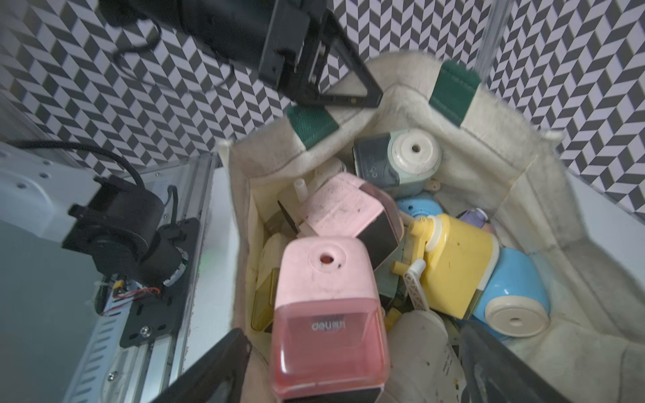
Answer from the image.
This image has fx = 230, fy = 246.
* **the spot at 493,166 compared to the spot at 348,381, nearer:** The spot at 348,381.
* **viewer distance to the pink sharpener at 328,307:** 11.9 centimetres.
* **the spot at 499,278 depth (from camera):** 19.8 centimetres.
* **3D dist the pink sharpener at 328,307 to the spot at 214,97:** 52.1 centimetres.
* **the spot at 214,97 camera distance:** 49.0 centimetres.
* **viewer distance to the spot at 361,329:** 11.7 centimetres.
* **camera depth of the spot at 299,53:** 14.9 centimetres.
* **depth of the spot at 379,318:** 12.1 centimetres.
